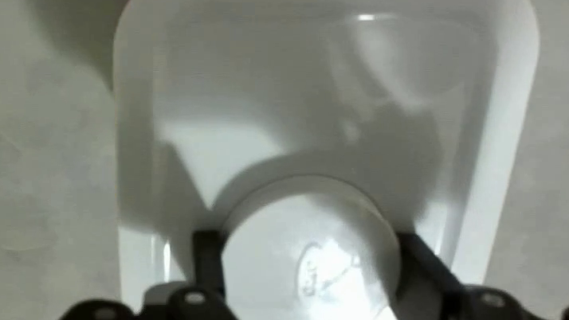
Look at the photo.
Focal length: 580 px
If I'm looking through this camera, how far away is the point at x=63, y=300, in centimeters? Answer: roughly 38cm
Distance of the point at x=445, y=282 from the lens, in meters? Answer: roughly 0.14m
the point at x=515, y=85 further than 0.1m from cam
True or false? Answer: true
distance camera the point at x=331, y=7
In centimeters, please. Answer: roughly 14cm
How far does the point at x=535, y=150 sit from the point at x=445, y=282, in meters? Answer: roughly 0.30m
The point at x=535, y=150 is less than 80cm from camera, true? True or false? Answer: true
